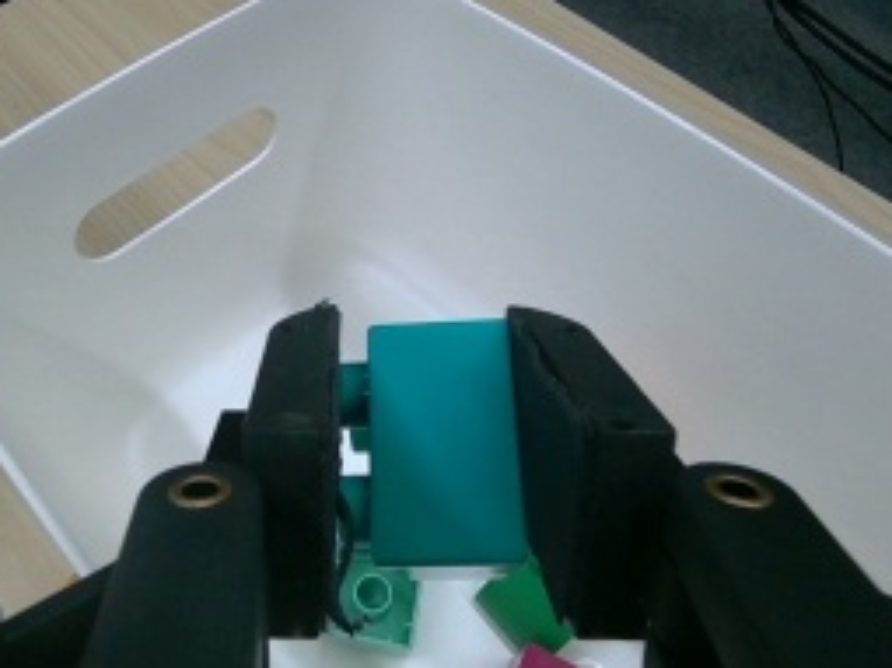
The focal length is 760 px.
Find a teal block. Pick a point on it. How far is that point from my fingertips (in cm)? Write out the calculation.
Where the fingertips would meet: pixel (415, 362), depth ~ 11.2 cm
Teal block: pixel (442, 403), depth ~ 9.6 cm
Ahead = object depth - fingertip depth = 9.6 - 11.2 = -1.6 cm
Right of the fingertips ~ 0.2 cm
Down from the fingertips ~ 0.4 cm
Distance = sqrt(ahead**2 + right**2 + down**2) = sqrt((-1.6)**2 + 0.2**2 + 0.4**2) = 1.7 cm
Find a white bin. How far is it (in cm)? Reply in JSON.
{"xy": [466, 183], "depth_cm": 28.5}
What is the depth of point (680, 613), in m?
0.070
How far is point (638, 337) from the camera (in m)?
0.269
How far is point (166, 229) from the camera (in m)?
0.267
